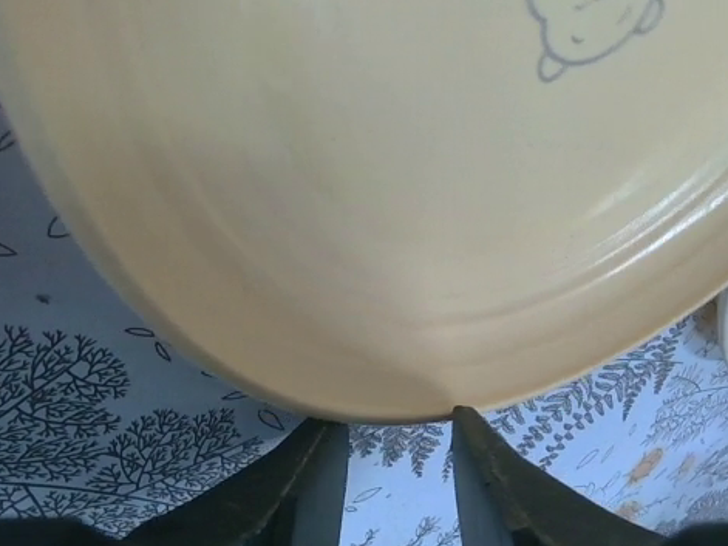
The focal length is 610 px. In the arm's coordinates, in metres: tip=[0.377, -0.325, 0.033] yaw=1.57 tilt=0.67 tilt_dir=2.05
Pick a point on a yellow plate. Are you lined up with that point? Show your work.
Yellow plate: at (396, 194)
Going straight down, the gripper lands at: (398, 419)
Gap right in the image ≈ 0.006 m
Gap up in the image ≈ 0.053 m
Image right, in the arm's axes = (cos(yaw), sin(yaw)) = (cos(1.57), sin(1.57)) = (0.001, 1.000)
Image up, in the arm's axes = (-sin(yaw), cos(yaw)) = (-1.000, 0.001)
Move = gap right · image right + gap up · image up = 0.006 · (0.001, 1.000) + 0.053 · (-1.000, 0.001) = (-0.053, 0.006) m
Goal = tip + move = (0.377, -0.325) + (-0.053, 0.006) = (0.324, -0.319) m
Distance to move = √((-0.053)² + 0.006²) = 0.053 m
Lined up (within 0.02 m)? 0.053 ≥ 0.02, so no
